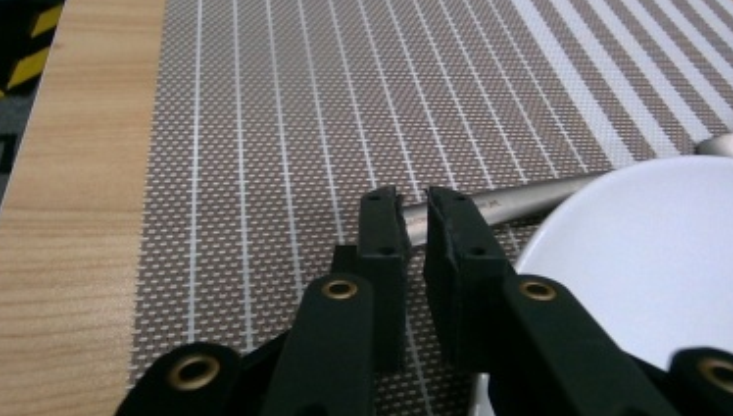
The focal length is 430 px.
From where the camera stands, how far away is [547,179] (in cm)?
14.2

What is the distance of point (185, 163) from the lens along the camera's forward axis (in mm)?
122

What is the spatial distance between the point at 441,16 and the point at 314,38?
0.197 ft

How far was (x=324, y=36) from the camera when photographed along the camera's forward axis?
163mm

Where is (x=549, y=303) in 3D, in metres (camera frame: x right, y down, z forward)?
(0.028, 0.015, 0.066)

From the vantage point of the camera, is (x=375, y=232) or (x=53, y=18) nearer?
(x=375, y=232)

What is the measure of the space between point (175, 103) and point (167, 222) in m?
0.04

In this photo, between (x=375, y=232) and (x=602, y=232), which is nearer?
(x=375, y=232)

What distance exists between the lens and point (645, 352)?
0.11 metres

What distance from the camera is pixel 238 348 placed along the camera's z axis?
0.10 metres

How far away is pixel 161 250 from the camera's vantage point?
0.352ft

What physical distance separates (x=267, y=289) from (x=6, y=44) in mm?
1169

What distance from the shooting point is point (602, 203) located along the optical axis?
114 mm

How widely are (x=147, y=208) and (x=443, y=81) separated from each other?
11.0 centimetres

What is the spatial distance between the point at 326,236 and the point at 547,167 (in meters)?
0.08

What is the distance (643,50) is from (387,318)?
0.657 feet

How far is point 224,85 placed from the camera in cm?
14.1

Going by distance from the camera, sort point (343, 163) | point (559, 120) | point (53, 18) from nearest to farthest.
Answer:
point (343, 163) < point (559, 120) < point (53, 18)

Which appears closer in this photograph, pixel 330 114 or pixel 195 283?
pixel 195 283

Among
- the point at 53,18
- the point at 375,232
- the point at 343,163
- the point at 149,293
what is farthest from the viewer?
the point at 53,18

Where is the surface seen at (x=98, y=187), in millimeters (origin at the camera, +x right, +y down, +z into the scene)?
(-72, -6, 114)

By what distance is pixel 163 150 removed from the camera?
0.404 ft

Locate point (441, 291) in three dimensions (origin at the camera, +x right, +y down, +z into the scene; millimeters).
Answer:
(15, 16, 82)
